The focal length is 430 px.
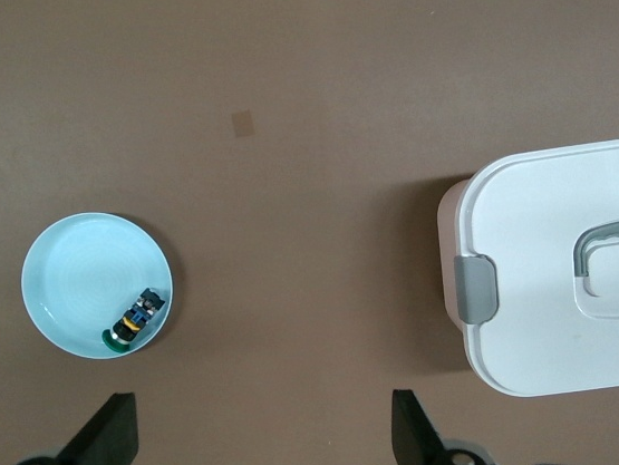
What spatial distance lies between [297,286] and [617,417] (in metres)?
0.472

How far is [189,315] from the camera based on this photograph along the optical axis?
21.65 inches

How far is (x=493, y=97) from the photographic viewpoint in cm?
54.1

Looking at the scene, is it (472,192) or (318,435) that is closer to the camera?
(472,192)

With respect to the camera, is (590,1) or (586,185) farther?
(590,1)

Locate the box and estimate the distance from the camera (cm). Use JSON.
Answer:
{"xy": [558, 287], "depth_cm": 40.9}

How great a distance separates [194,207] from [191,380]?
227 millimetres

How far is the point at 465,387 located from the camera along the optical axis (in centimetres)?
58.0

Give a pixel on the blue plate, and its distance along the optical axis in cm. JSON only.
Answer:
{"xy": [80, 287], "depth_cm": 53.8}

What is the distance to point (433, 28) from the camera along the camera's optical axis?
1.735ft

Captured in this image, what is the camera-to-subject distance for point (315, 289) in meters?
0.555

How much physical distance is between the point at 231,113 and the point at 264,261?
18.8cm

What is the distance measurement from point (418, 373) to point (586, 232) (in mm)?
275

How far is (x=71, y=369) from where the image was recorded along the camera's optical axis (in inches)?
21.64

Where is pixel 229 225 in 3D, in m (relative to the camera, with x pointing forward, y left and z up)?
(0.541, 0.101, 0.008)

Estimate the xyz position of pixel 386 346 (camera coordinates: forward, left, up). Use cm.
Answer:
(56.8, -10.0, -14.9)

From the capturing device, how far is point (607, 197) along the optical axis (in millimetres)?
400

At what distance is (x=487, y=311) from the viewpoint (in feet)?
1.330

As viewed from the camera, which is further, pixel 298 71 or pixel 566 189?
pixel 298 71
